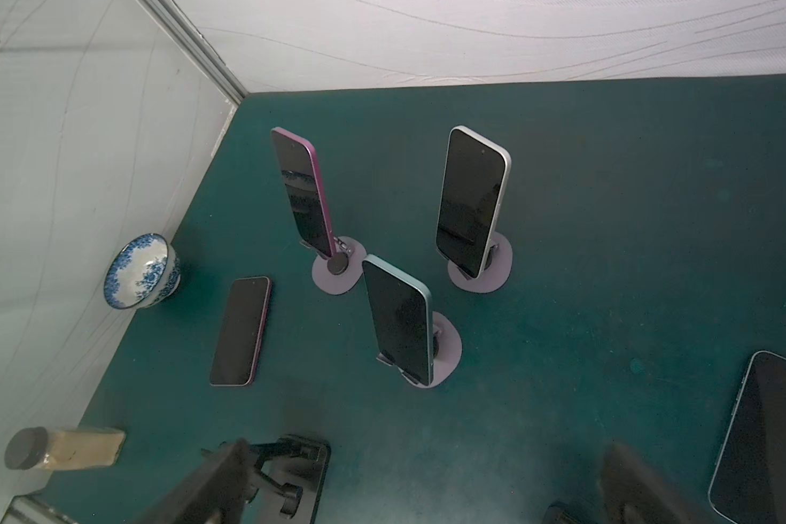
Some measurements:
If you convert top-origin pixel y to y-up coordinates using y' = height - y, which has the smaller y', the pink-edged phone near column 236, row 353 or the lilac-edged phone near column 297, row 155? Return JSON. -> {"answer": "the pink-edged phone"}
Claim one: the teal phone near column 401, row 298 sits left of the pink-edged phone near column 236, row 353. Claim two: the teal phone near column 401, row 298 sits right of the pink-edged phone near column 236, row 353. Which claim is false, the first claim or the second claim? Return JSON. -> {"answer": "the first claim"}
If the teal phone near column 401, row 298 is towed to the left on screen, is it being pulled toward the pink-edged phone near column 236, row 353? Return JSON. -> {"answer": "yes"}
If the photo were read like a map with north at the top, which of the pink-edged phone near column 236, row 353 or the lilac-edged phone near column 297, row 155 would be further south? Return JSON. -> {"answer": "the pink-edged phone"}
